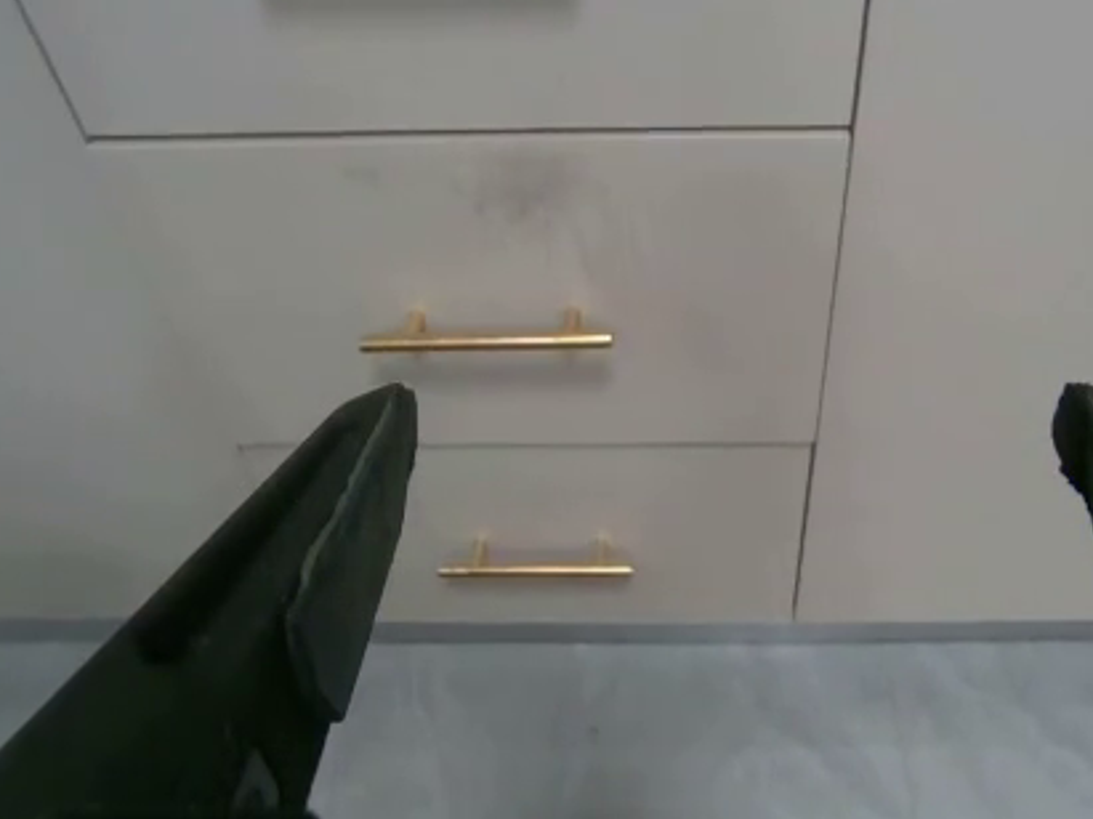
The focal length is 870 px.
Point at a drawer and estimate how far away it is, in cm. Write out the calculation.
Position in the image: (206, 41)
Endpoints: (41, 42), (857, 42)
Size in the image = 857 − 41 = 816 px
Physical size ≈ 39.1 cm
Distance = focal length × physical size ÷ size in the image = 870 × 39.1 ÷ 816 = 41.7 cm
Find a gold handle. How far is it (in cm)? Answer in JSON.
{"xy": [570, 336], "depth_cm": 52.2}
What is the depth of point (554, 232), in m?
0.49
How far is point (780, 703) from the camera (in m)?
0.78
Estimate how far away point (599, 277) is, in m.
0.51
